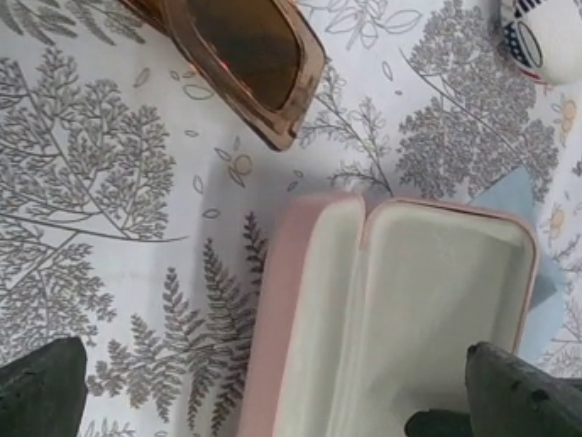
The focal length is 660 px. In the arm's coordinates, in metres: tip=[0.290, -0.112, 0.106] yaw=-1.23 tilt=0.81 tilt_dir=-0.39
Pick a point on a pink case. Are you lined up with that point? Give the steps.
Pink case: at (376, 302)
Going straight down, the gripper lands at: (111, 254)
Gap right in the image: about 0.108 m
Gap up in the image: about -0.033 m
Image right, in the arm's axes = (cos(yaw), sin(yaw)) = (cos(-1.23), sin(-1.23)) = (0.334, -0.942)
Image up, in the arm's axes = (-sin(yaw), cos(yaw)) = (0.942, 0.334)
Move = gap right * image right + gap up * image up = 0.108 * (0.334, -0.942) + (-0.033) * (0.942, 0.334) = (0.005, -0.113) m
Goal = tip + move = (0.290, -0.112) + (0.005, -0.113) = (0.295, -0.225) m
Distance to move = sqrt(0.005^2 + (-0.113)^2) = 0.113 m
Lined up (within 0.02 m)? 0.113 >= 0.02, so no
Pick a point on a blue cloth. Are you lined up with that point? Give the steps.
Blue cloth: at (511, 193)
Going straight down, the gripper lands at: (111, 254)
Gap right in the image: about 0.214 m
Gap up in the image: about 0.000 m
Image right, in the arm's axes = (cos(yaw), sin(yaw)) = (cos(-1.23), sin(-1.23)) = (0.334, -0.942)
Image up, in the arm's axes = (-sin(yaw), cos(yaw)) = (0.942, 0.334)
Move = gap right * image right + gap up * image up = 0.214 * (0.334, -0.942) + 0.000 * (0.942, 0.334) = (0.071, -0.202) m
Goal = tip + move = (0.290, -0.112) + (0.071, -0.202) = (0.361, -0.314) m
Distance to move = sqrt(0.071^2 + (-0.202)^2) = 0.214 m
Lined up (within 0.02 m)? 0.214 >= 0.02, so no
